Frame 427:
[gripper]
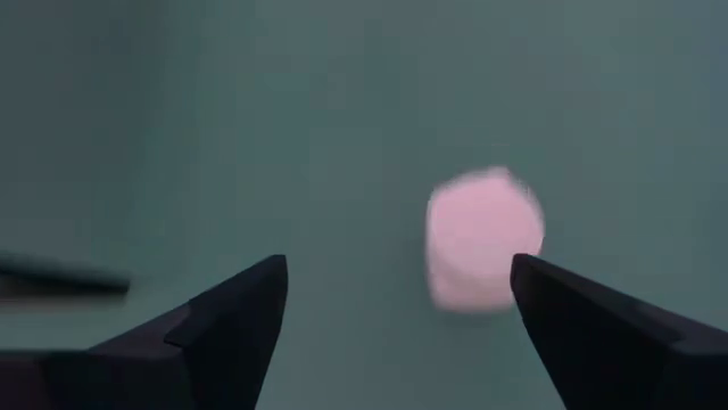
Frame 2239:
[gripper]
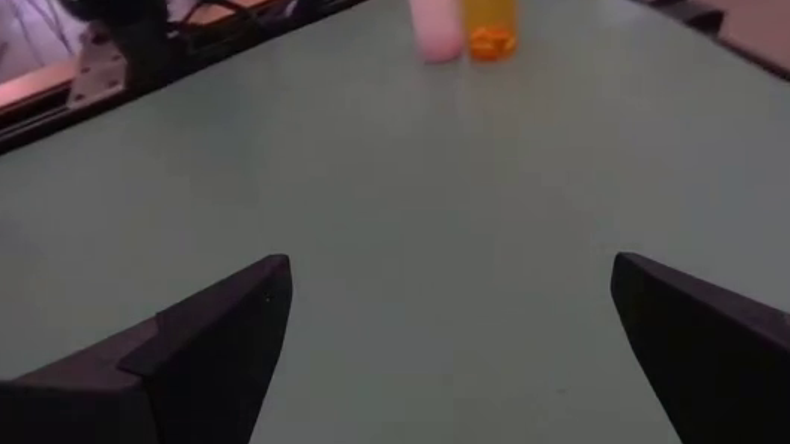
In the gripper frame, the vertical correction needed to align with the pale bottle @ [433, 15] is 0.058 m up.
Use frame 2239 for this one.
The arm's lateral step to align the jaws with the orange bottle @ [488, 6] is 0.043 m right.
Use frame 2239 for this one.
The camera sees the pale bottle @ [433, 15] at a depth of 0.349 m.
